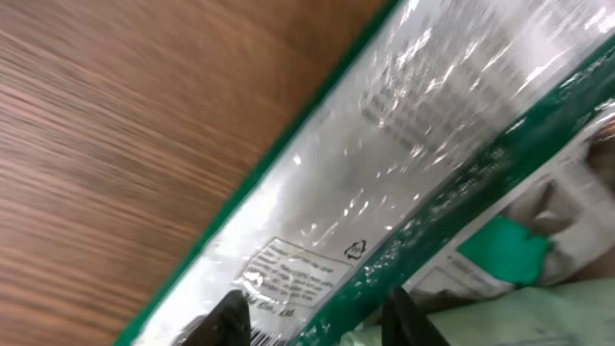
If you convert top-origin pixel y to y-up coordinates using y' = height - y, which has the smaller y', the pale green plastic packet at (575,334) or the package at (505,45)?
the pale green plastic packet

Sliding a ruler held flat across the picture from its top edge downward, which of the pale green plastic packet at (575,334) or the package does the ruler reach first?
the package

